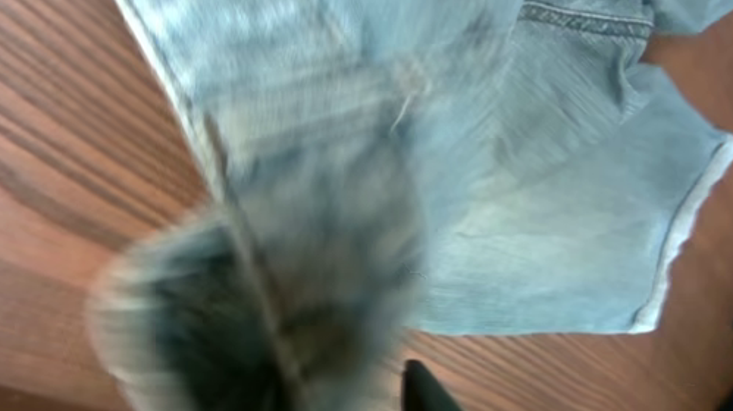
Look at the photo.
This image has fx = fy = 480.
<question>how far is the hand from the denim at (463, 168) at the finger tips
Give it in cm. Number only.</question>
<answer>23.5</answer>
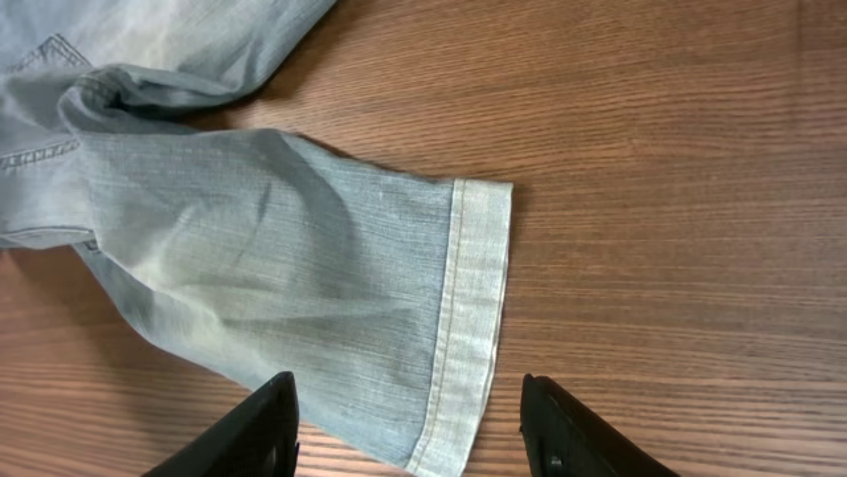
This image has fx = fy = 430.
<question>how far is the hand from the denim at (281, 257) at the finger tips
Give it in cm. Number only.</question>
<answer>22.9</answer>
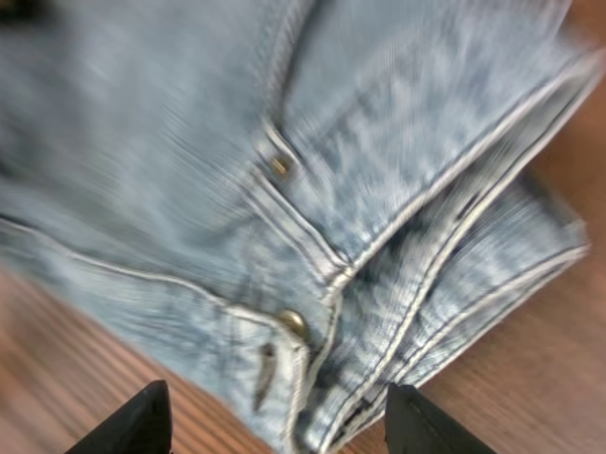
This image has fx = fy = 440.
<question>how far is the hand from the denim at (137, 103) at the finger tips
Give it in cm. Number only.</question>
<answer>19.5</answer>
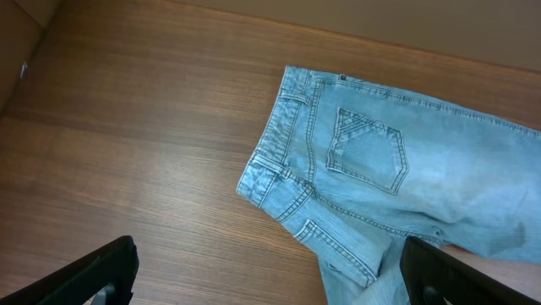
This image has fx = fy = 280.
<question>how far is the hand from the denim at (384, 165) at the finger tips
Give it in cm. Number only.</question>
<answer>37.4</answer>
